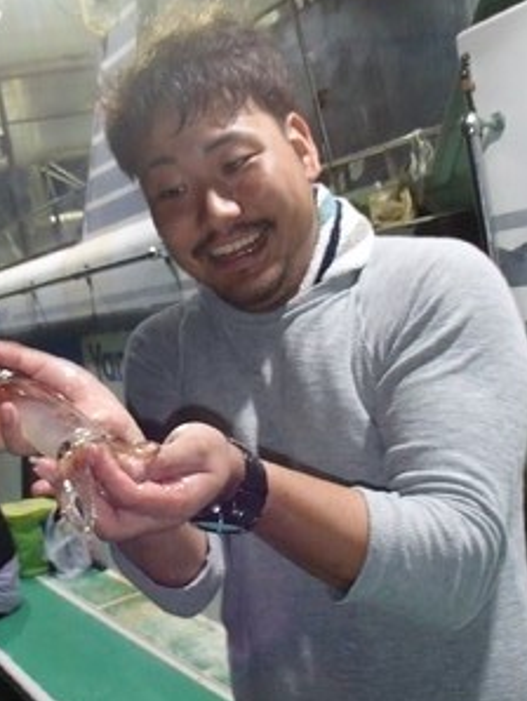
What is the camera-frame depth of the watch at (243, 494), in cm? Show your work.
Opposite edges: (250, 451), (211, 532)
Actual size parallel to the image plane ≈ 6.7 cm
Apparent size = √((250 − 211)² + (532 − 451)²) = 90 px
Focal length ≈ 910 px
Depth = focal length × actual size ÷ apparent size = 910 × 6.7 ÷ 90 = 67.7 cm
